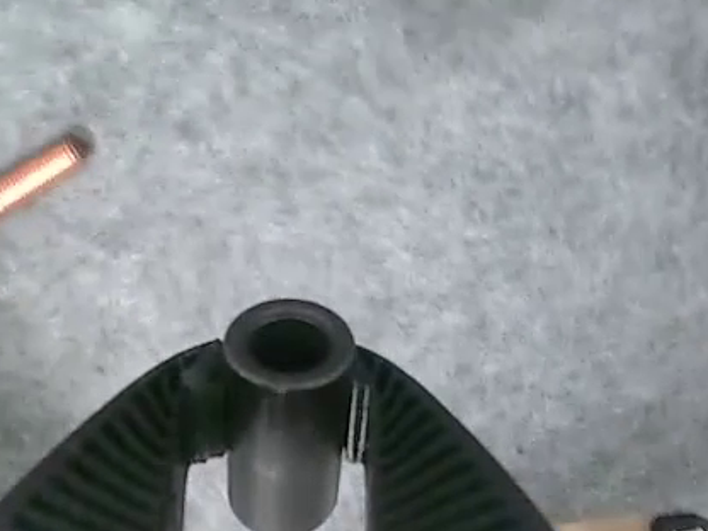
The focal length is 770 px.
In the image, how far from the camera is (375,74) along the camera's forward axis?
0.686 ft

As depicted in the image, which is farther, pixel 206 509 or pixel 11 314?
pixel 206 509

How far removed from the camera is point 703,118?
21.2 cm

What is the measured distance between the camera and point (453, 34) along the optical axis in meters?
0.204

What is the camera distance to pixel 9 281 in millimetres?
237

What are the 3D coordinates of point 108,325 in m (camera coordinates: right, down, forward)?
(-0.078, 0.019, 0.242)

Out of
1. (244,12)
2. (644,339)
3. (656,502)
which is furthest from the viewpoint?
(656,502)

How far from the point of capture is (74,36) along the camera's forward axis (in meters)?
0.207

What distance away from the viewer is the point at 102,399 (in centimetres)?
25.3

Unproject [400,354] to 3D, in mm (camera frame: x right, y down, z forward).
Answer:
(15, 28, 244)

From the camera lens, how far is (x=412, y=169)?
0.220 m

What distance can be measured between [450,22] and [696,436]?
0.506 feet

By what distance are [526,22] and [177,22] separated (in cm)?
9.3

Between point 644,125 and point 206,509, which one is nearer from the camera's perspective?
point 644,125

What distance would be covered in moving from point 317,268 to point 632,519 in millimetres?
139

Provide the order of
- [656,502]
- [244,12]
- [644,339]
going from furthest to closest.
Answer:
[656,502] → [644,339] → [244,12]

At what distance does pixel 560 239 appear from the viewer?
227 millimetres

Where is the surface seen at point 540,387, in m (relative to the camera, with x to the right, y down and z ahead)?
(0.059, 0.039, 0.247)

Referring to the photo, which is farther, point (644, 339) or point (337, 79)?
point (644, 339)

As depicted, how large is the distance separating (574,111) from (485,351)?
0.078 metres

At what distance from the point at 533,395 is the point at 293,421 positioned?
0.500 ft

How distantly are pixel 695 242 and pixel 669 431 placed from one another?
6.5cm

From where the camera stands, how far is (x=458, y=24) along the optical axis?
20.3 cm
